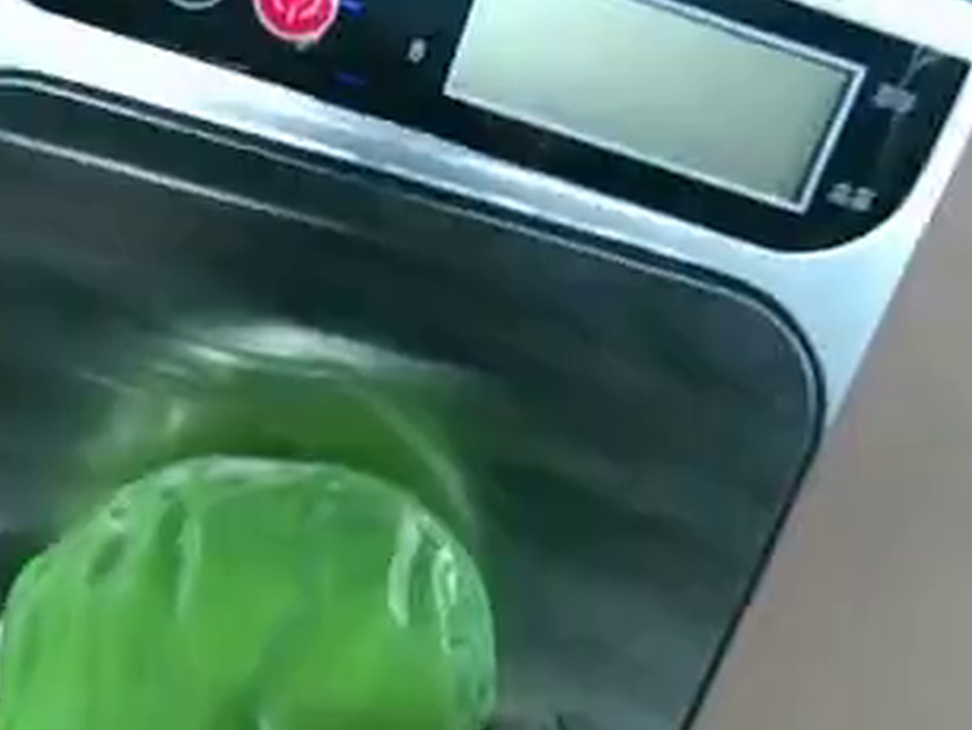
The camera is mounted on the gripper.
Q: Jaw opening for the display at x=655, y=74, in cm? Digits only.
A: 2.1
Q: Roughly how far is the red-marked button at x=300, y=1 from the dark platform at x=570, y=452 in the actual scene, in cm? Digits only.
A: 7.6
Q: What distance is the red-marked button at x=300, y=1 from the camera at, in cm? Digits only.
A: 16.8
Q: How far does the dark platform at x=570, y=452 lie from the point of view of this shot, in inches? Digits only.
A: 7.2
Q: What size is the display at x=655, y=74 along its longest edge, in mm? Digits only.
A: 53
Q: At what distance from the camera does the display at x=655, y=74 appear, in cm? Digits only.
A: 17.0
